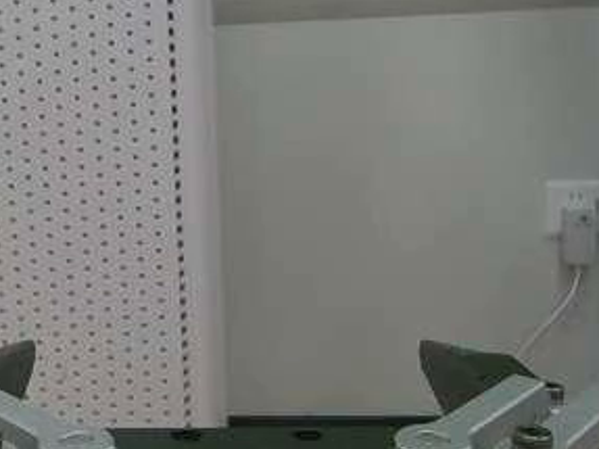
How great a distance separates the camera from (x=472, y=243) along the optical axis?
1282 millimetres

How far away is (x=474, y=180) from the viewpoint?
4.136ft

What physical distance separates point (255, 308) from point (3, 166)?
629 millimetres

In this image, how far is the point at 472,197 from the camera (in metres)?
1.266

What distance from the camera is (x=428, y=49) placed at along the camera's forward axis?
1213mm

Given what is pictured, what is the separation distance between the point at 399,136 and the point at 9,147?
0.665 metres

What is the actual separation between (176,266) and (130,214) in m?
0.064

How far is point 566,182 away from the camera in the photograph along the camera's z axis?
126.4 cm

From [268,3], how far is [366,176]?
0.967 feet

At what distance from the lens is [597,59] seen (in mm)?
1229

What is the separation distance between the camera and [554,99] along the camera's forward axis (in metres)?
1.239

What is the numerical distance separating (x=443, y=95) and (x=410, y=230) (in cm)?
20.8

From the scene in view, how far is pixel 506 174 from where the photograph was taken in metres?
1.260

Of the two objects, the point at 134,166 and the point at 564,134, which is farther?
the point at 564,134

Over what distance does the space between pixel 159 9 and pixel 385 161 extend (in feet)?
1.981

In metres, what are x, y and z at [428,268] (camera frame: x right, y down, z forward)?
(0.192, 0.065, 1.288)

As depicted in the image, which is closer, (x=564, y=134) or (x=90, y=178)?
(x=90, y=178)

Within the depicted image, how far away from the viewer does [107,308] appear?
0.756m

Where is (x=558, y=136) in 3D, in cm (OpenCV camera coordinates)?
(37.3, -12.9, 125.2)

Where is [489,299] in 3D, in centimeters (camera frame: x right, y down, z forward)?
(28.3, 11.2, 130.4)

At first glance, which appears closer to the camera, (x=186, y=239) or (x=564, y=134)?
(x=186, y=239)
